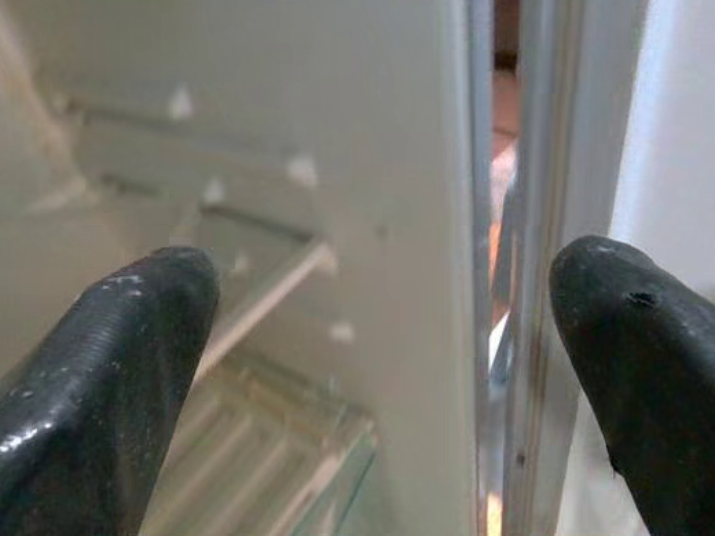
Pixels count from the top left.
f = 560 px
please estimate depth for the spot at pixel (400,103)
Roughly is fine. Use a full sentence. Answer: The camera is separated from the spot at pixel (400,103) by 23 cm.
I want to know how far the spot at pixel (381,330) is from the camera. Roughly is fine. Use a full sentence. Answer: The distance between the lens and the spot at pixel (381,330) is 35 cm.
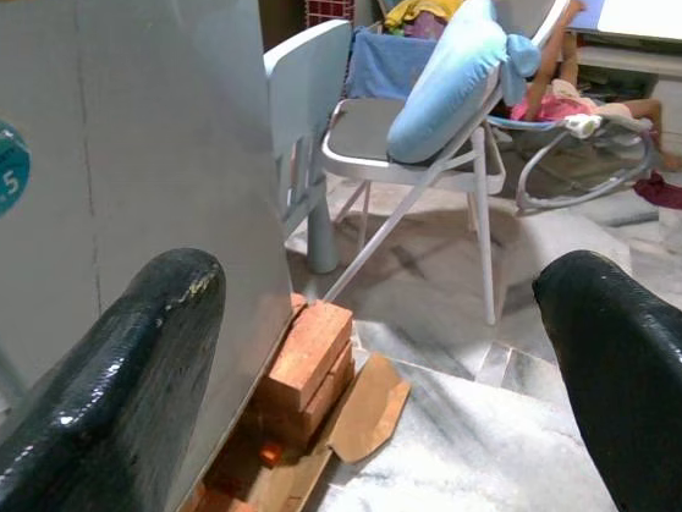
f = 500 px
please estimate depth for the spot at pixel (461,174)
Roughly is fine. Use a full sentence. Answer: The camera is separated from the spot at pixel (461,174) by 96 cm.
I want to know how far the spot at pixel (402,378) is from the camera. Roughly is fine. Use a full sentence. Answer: The distance between the lens and the spot at pixel (402,378) is 104 cm.
